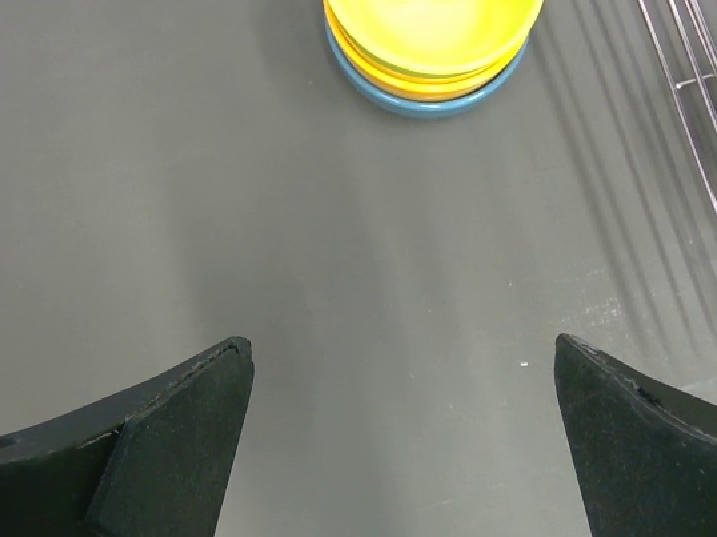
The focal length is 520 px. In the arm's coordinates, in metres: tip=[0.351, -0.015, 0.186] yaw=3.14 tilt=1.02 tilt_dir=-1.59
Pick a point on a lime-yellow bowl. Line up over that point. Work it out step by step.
Lime-yellow bowl: at (427, 17)
Where the gripper would land: (394, 355)
Gap right in the picture: about 0.017 m
Gap up in the picture: about 0.177 m
Picture right, in the arm's axes = (cos(yaw), sin(yaw)) = (cos(3.14), sin(3.14)) = (-1.000, 0.002)
Picture up, in the arm's axes = (-sin(yaw), cos(yaw)) = (-0.002, -1.000)
Move = gap right * picture right + gap up * picture up = 0.017 * (-1.000, 0.002) + 0.177 * (-0.002, -1.000) = (-0.017, -0.177) m
Target = tip + move = (0.351, -0.015) + (-0.017, -0.177) = (0.334, -0.192) m
Length of the move = sqrt((-0.017)^2 + (-0.177)^2) = 0.178 m
Lined up before moving (within 0.02 m)? 0.178 >= 0.02, so no
